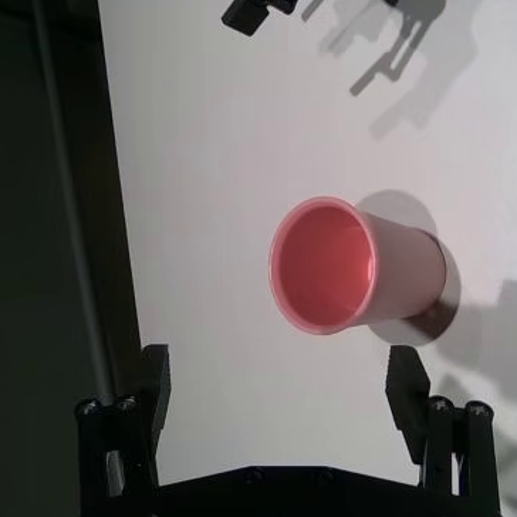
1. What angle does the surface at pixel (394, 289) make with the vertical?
approximately 7°
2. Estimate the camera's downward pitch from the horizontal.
approximately 45°
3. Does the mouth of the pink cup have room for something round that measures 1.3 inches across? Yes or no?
yes
